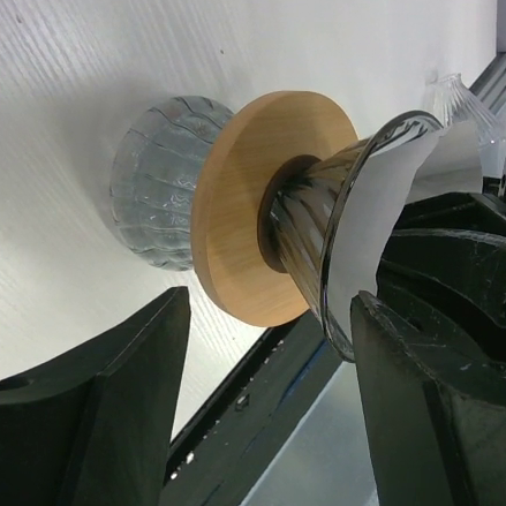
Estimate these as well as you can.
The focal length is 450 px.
Q1. Whether the dripper seen at column 334, row 232 is to the gripper's right. Answer yes or no.
A1. Yes

Q2. what depth is the dripper seen at column 334, row 232 at
A rough figure will do.
A2. 15 cm

